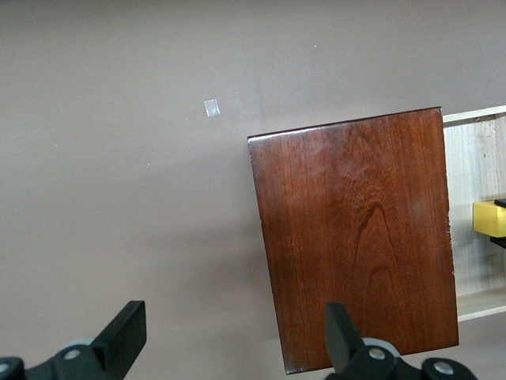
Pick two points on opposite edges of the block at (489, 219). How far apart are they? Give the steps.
Physical size ≈ 5.3 cm
Endpoints: (489, 201), (489, 234)
Size in pixels = 234 - 201 = 33 px
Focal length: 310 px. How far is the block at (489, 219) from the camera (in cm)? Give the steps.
Distance from the camera = focal length × physical size / size in pixels = 310 × 5.3 / 33 = 49.8 cm
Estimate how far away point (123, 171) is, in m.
0.602
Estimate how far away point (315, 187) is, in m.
0.404
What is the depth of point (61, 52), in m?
0.571
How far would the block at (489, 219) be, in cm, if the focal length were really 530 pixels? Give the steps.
Distance from the camera = focal length × physical size / size in pixels = 530 × 5.3 / 33 = 85.1 cm
